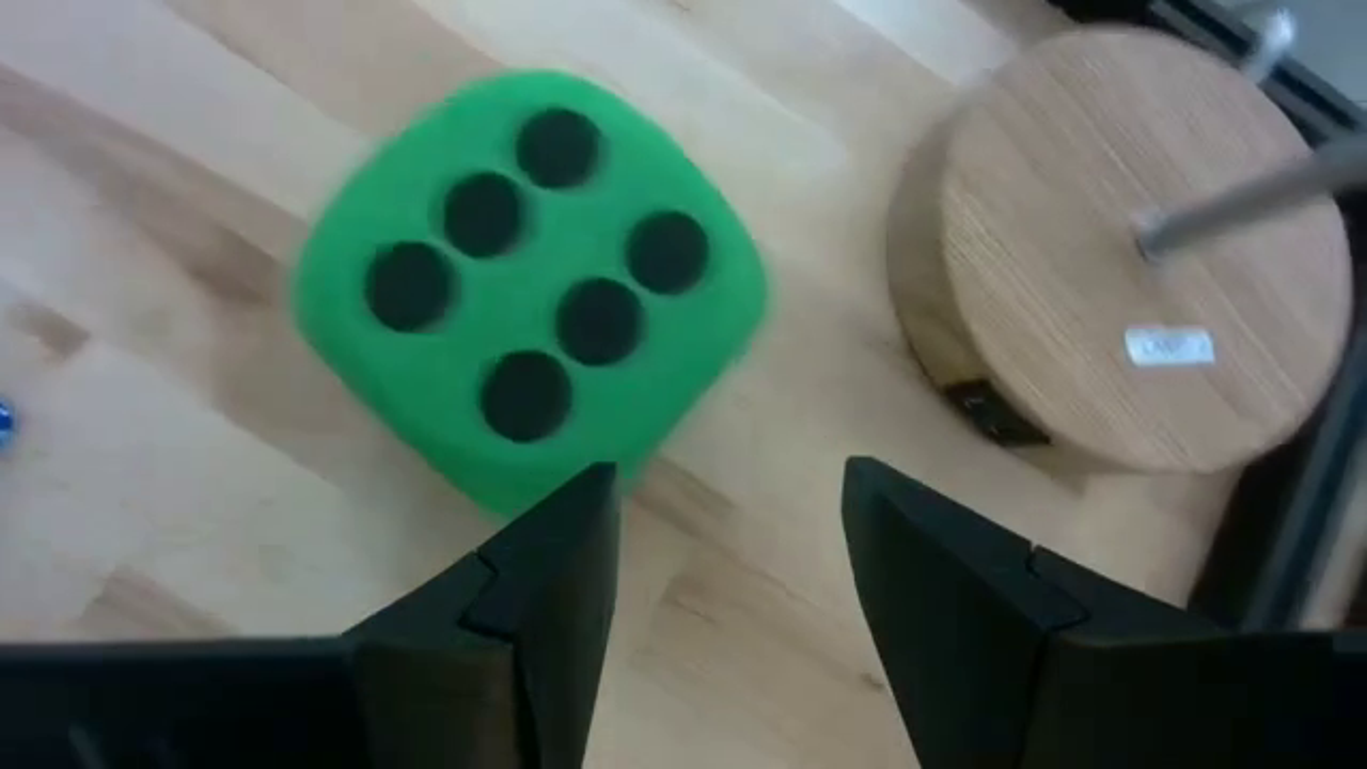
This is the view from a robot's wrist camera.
**Question:** Tell me if the green die @ (528, 287) would slide into a 3 cm opening without touching the sides.
**Answer:** no

**Question:** Estimate how far from the lens the green die @ (528, 287) is. Round it.
**Answer:** 13 cm or so.

